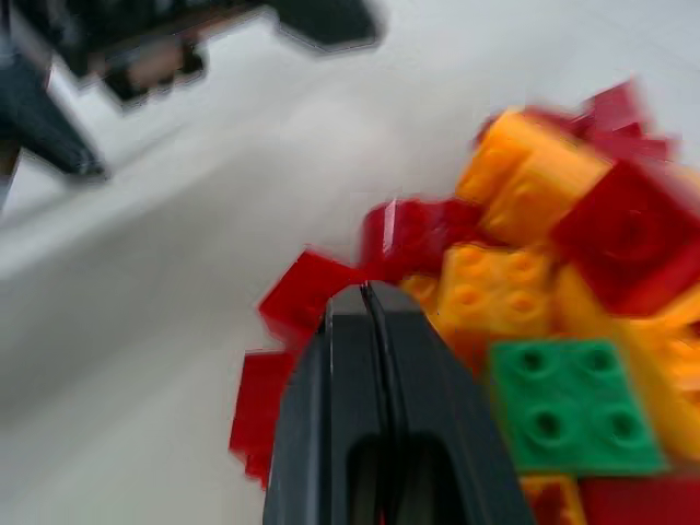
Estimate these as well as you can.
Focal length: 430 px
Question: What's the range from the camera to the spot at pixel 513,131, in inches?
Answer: 5.9

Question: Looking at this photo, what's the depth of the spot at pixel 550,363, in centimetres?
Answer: 9.4

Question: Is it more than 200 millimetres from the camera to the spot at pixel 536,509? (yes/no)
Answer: No

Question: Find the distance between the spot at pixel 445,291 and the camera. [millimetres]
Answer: 120

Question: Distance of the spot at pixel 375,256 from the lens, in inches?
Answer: 5.9

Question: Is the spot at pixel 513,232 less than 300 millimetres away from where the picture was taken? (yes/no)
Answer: Yes

